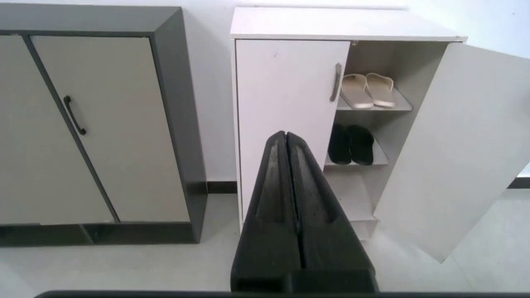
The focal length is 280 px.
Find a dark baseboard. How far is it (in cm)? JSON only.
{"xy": [218, 186], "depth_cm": 116.3}
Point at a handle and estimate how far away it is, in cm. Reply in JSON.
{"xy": [67, 99], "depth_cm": 62.6}
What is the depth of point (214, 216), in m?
1.08
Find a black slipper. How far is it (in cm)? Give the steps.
Pixel: (361, 137)
Opposite edges: (349, 145), (372, 145)
Size in pixels = 372 - 349 = 23 px
Actual size ≈ 7.1 cm
Depth = focal length * actual size / size in pixels = 280 * 7.1 / 23 = 86.4 cm
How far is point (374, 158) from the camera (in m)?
0.86
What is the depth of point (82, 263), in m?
0.95
